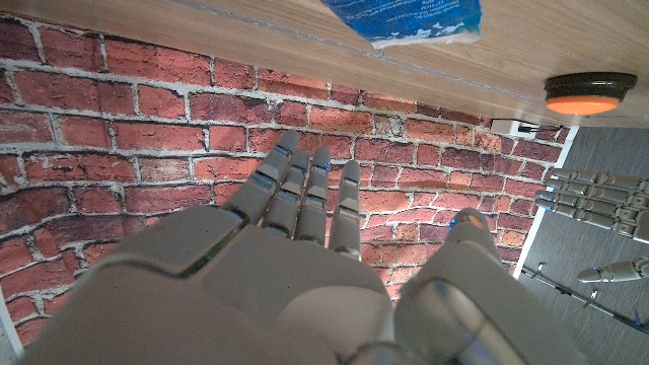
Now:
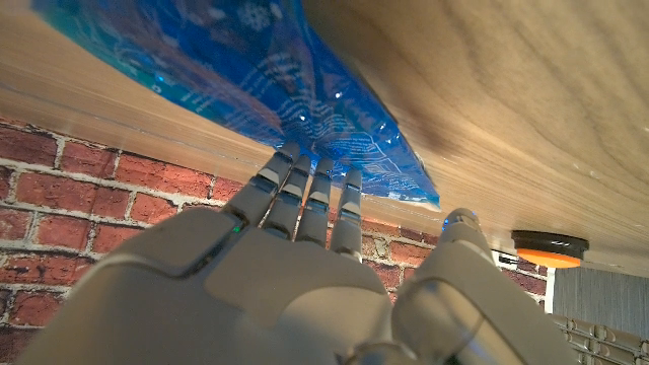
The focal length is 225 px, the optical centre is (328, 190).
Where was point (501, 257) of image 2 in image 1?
[521, 126]
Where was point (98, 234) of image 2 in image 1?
[118, 132]
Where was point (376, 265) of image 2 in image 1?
[391, 143]
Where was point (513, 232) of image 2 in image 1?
[549, 81]
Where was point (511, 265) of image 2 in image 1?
[530, 133]
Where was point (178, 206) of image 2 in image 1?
[184, 96]
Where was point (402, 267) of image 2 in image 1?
[416, 144]
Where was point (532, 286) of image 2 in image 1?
[546, 154]
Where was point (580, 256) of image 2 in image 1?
[621, 95]
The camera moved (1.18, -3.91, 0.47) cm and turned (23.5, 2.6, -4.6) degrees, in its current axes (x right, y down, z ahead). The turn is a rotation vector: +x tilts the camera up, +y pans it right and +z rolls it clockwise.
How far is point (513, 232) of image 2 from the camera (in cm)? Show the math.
In image 1: (549, 81)
Lens distortion: small, but non-square pixels can throw off triangulation
Estimated depth: about 36.1 cm
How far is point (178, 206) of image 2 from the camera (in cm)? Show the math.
In image 1: (184, 96)
Lens distortion: small, but non-square pixels can throw off triangulation
Estimated depth: about 52.2 cm
